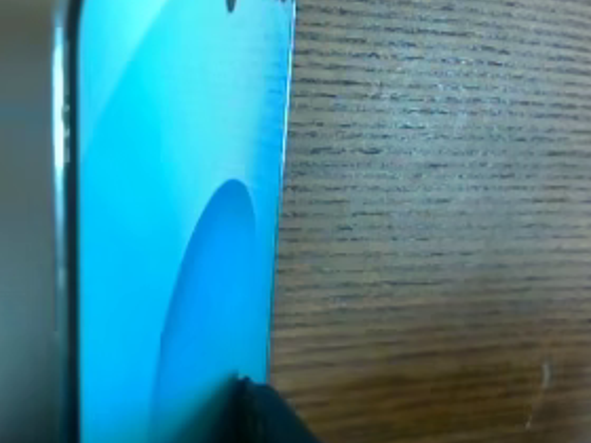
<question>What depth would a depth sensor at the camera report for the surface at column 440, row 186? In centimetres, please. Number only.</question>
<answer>13.6</answer>
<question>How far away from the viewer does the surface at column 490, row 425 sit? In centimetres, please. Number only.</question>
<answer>16.3</answer>
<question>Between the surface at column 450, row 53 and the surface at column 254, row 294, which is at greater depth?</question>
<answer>surface at column 450, row 53</answer>
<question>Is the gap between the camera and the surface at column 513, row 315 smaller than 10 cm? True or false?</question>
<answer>False.</answer>
